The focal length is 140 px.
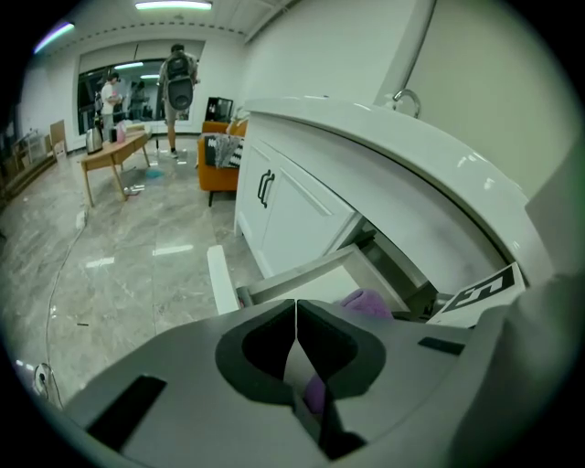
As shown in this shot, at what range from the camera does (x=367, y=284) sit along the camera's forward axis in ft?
0.813

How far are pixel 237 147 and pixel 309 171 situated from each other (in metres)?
0.828

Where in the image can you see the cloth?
(367, 302)

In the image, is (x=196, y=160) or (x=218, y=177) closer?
(x=218, y=177)

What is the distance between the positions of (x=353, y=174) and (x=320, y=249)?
0.162m

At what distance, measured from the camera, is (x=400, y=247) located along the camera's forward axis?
0.162 m

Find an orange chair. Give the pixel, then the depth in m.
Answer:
(215, 172), 0.859 m

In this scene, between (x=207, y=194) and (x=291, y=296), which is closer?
(x=291, y=296)

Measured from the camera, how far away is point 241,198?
0.680 m

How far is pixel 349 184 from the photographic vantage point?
0.211m

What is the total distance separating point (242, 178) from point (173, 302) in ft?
2.266

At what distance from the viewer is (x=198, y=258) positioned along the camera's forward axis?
0.699 m

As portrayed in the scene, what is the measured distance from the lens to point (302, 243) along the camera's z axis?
34.1 centimetres

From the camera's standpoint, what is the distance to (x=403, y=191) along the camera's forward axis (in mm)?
147

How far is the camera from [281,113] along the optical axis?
264mm

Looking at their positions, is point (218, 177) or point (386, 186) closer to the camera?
point (386, 186)

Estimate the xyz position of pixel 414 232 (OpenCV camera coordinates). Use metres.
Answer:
(0.153, 0.001, 0.144)

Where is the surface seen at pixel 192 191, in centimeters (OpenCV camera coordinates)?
(-96.5, -38.2, 110.4)

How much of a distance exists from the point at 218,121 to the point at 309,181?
388.9cm
